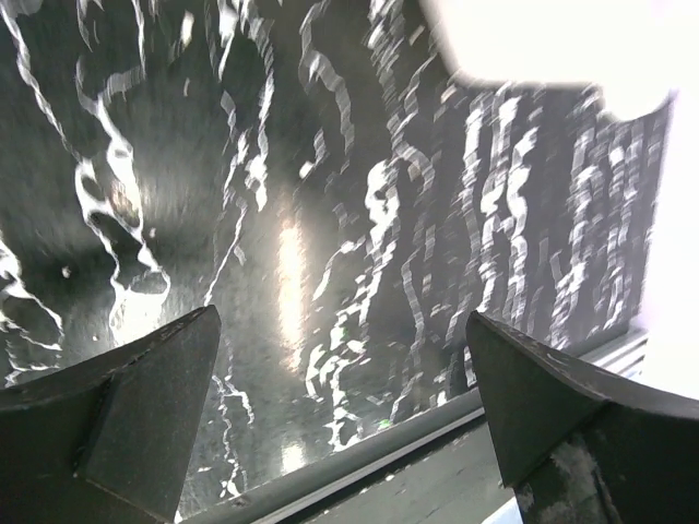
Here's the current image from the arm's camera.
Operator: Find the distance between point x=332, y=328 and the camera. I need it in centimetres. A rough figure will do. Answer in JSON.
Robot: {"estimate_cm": 28}
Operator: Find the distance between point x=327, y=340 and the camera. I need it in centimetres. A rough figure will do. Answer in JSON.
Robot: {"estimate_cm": 28}
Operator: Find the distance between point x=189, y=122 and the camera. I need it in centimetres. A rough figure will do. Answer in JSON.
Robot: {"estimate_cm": 20}
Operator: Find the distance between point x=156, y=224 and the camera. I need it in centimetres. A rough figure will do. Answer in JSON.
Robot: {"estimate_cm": 20}
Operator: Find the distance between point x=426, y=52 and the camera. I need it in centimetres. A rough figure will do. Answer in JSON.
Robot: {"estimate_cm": 29}
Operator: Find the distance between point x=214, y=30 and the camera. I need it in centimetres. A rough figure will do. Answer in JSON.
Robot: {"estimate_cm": 20}
